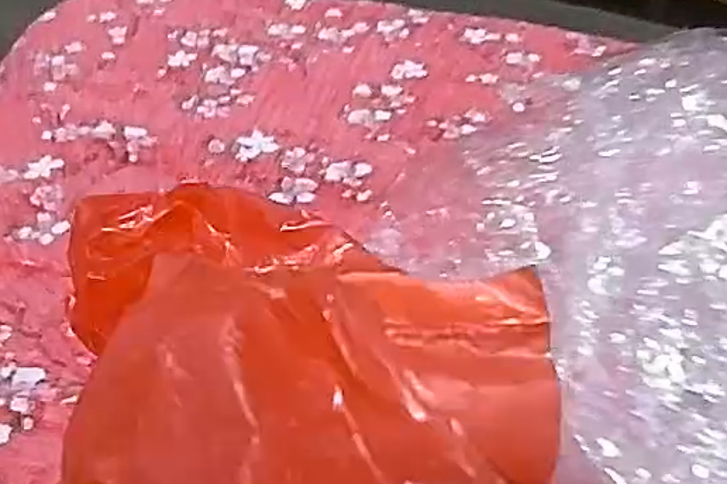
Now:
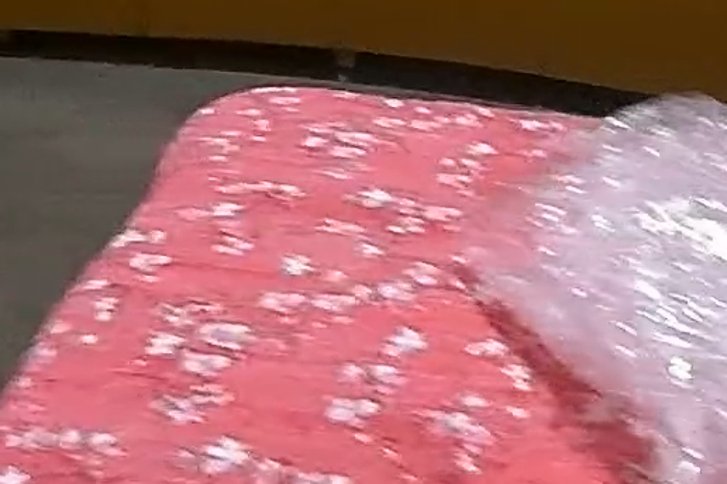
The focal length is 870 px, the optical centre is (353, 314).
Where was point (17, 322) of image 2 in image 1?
out of view
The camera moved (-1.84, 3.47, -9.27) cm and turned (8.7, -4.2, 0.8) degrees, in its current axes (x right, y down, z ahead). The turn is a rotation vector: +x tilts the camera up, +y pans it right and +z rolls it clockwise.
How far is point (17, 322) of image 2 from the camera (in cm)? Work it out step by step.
In image 1: out of view, so can't triangulate
Depth ≈ 104.1 cm
